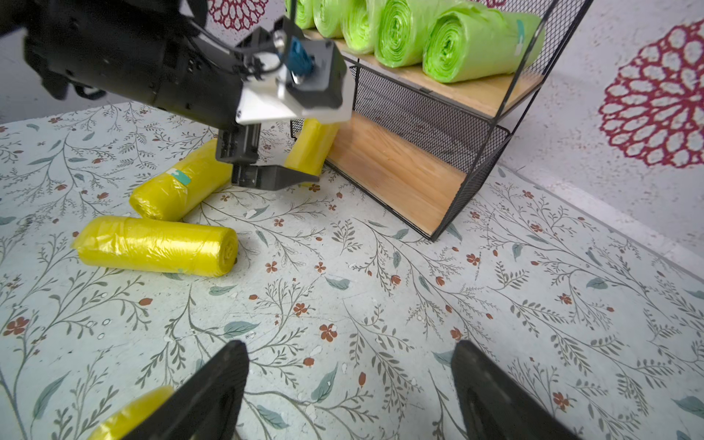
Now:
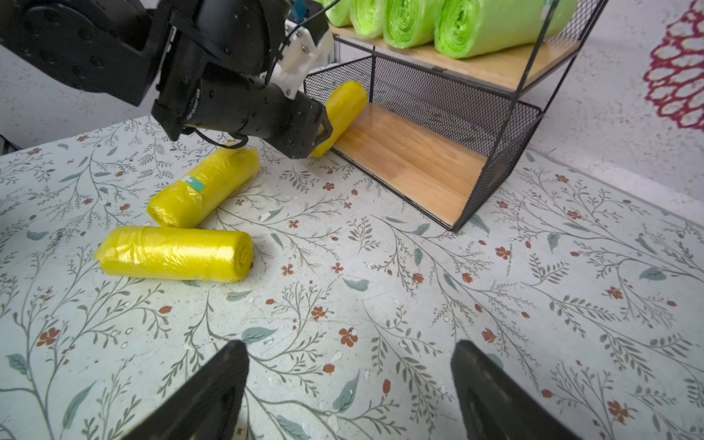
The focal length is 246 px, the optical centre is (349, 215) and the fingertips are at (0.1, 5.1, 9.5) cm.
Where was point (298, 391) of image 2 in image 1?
[279, 383]
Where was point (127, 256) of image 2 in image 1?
[107, 246]
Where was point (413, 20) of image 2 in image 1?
[404, 43]
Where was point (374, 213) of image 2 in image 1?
[357, 216]
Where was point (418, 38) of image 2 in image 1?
[408, 60]
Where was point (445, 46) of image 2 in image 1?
[432, 70]
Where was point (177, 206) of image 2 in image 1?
[162, 198]
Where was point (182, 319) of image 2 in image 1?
[162, 312]
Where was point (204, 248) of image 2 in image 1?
[189, 242]
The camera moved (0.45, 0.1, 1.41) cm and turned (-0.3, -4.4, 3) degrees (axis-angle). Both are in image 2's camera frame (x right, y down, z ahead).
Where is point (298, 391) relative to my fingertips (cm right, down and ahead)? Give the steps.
Same point in image 1: (279, 383)
Lens distortion: small, but non-square pixels can throw off triangulation
Depth ≈ 19.8 cm
Right of the camera ≈ -4.0 cm
Down from the camera ≈ 13.3 cm
Offset = (right, down, depth) − fingertips = (-4.0, 13.3, 19.8) − (0.1, 5.1, 9.5) = (-4.1, 8.2, 10.3) cm
Is that point where the fingertips would close? no
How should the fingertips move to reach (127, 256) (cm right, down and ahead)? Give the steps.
Same point in image 1: (107, 246)
Lens distortion: small
Without the rotation = (107, 246) rotated by (0.3, 4.4, -3) degrees = (144, 254)
Disparity in x = 144 − 127 = 17 px
Pixels from centre = 144 − 349 = -205 px
Depth = (focal length × move right − pixels from centre × move ahead) / disparity = (246 × 0.45 − (-205) × 1.41) / 17 = (110.7 − (-289.05)) / 17 = 399.75 / 17 = 23.5 cm
Right of the camera ≈ -21.3 cm
Down from the camera ≈ 3.7 cm
Offset = (right, down, depth) − fingertips = (-21.3, 3.7, 23.5) − (0.1, 5.1, 9.5) = (-21.4, -1.4, 14.0) cm
Is that point where the fingertips would close? no
